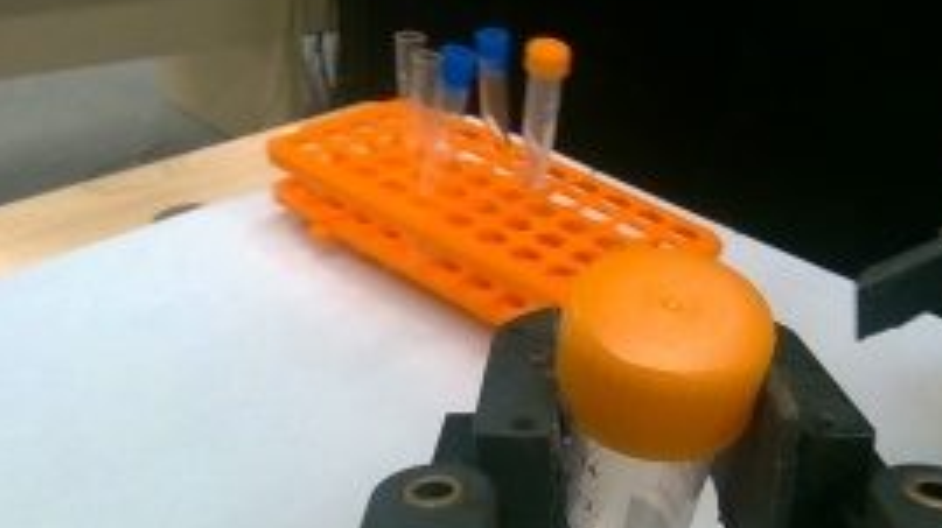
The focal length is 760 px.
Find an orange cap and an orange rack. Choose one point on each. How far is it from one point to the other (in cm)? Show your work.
Orange cap: pixel (667, 344), depth ≈ 8.3 cm
Orange rack: pixel (485, 239), depth ≈ 39.0 cm
Difference in the image plane ≈ 7.9 cm
Depth difference = 39.0 - 8.3 = 30.7 cm
Total distance = √(difference in the image plane² + depth difference²) = √(7.9² + 30.7²) = 31.7 cm
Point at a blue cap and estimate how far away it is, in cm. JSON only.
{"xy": [460, 57], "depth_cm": 35.2}
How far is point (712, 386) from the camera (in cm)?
8.1
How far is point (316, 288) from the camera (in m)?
0.41
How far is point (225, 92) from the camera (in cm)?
184.7
